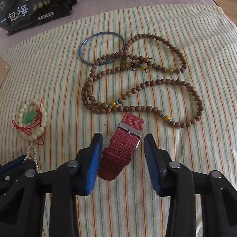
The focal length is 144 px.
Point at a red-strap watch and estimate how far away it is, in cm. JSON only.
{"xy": [122, 147], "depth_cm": 9.7}
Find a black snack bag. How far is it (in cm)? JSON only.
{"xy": [30, 0], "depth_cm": 22.5}
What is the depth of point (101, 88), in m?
0.177
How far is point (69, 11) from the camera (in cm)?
26.8
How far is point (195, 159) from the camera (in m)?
0.131
